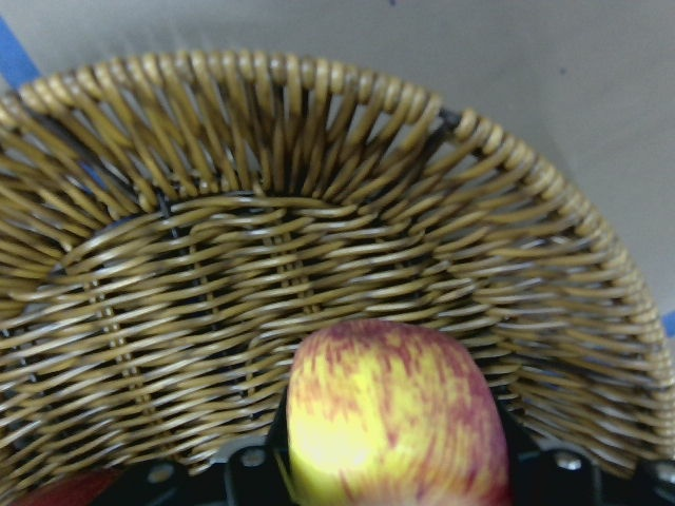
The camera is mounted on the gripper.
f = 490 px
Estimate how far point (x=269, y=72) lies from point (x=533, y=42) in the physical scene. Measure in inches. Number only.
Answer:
3.8
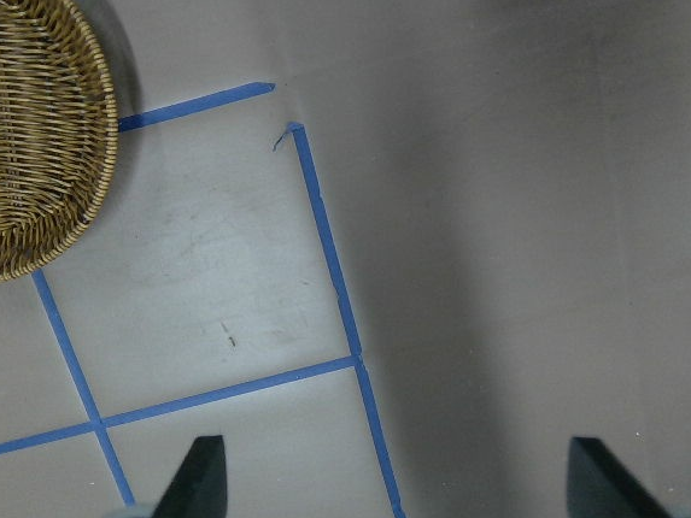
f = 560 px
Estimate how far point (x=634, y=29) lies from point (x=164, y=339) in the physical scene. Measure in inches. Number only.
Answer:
17.5
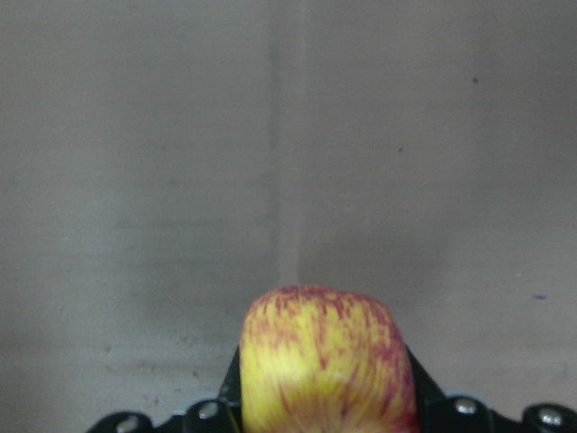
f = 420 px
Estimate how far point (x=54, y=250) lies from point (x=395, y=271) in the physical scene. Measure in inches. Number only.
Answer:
7.1
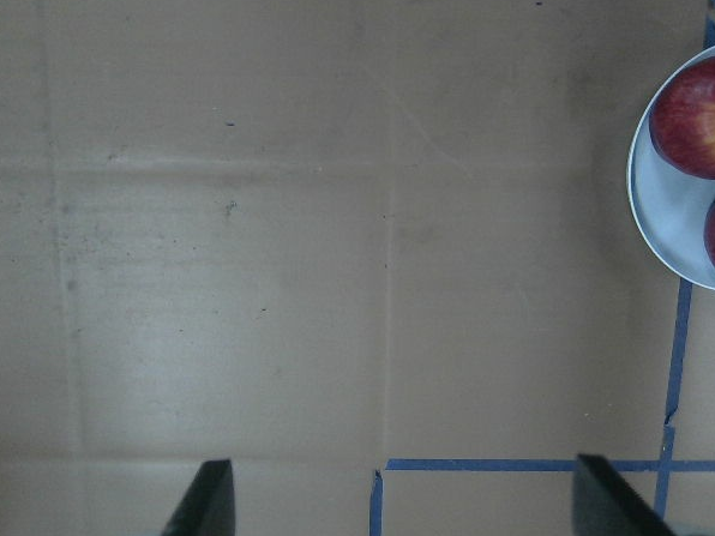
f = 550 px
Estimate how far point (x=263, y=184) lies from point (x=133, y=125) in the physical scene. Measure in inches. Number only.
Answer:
4.0
